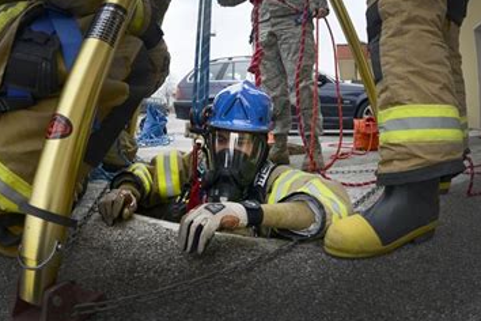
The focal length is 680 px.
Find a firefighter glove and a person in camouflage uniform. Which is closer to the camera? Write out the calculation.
Firefighter glove: at (209, 223), depth ≈ 177.2 cm
Person in camouflage uniform: at (281, 31), depth ≈ 391.8 cm
Compare the depths: 177.2 < 391.8
Answer: firefighter glove
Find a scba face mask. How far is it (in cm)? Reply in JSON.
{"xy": [234, 163], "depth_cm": 227.1}
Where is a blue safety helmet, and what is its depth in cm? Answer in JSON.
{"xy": [241, 109], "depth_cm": 236.1}
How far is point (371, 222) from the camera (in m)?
1.787
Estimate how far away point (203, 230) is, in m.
1.765
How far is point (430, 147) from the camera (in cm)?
181.4
